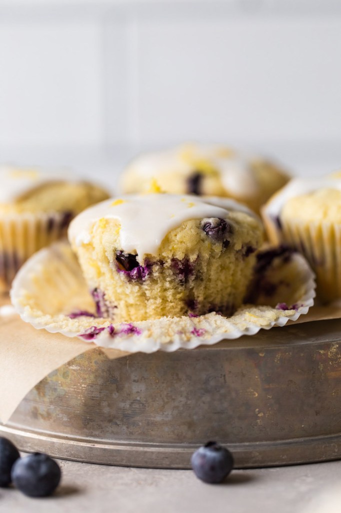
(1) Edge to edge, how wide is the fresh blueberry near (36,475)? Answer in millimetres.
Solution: 15 millimetres.
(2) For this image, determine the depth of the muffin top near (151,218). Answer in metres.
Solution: 0.352 metres.
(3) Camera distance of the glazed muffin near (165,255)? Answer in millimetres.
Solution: 347 millimetres.
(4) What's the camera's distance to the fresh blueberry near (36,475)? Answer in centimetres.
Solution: 30.4 centimetres.
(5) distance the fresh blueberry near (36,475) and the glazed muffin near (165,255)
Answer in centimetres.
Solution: 9.2 centimetres.
